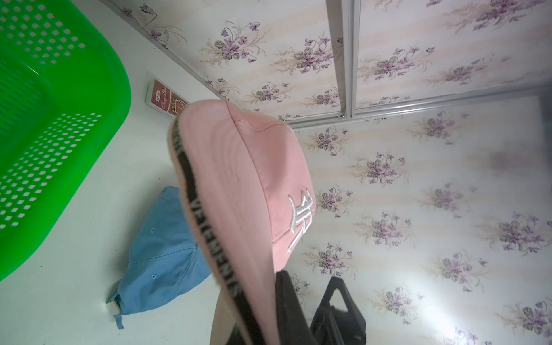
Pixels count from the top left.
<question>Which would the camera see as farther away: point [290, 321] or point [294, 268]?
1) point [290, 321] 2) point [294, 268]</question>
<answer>2</answer>
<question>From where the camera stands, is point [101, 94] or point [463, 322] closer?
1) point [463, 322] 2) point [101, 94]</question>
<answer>2</answer>
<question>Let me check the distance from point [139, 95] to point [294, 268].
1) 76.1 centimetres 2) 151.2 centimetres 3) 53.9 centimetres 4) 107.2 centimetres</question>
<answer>1</answer>
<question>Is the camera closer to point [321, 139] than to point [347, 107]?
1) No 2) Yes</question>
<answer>1</answer>
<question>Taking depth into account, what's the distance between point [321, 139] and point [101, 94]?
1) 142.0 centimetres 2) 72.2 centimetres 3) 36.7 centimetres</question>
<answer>2</answer>
